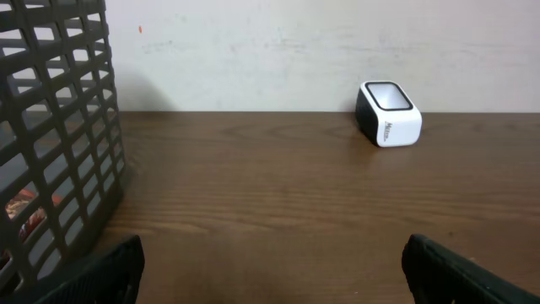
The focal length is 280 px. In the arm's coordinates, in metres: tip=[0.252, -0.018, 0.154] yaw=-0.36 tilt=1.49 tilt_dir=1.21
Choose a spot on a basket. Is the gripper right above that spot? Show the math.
Basket: pixel (51, 152)
Where the gripper would land: below the picture
Error right in the picture ≈ -0.162 m
Error up in the picture ≈ 0.106 m
Picture right, in the arm's axes = (cos(yaw), sin(yaw)) = (cos(-0.36), sin(-0.36)) = (0.936, -0.352)
Picture up, in the arm's axes = (-sin(yaw), cos(yaw)) = (0.352, 0.936)
Move = error right · picture right + error up · picture up = -0.162 · (0.936, -0.352) + 0.106 · (0.352, 0.936) = (-0.114, 0.156) m
Target = tip + move = (0.252, -0.018) + (-0.114, 0.156) = (0.138, 0.138) m
Distance to move = √((-0.114)² + 0.156²) = 0.193 m
Lined up (within 0.02 m)? 0.193 ≥ 0.02, so no
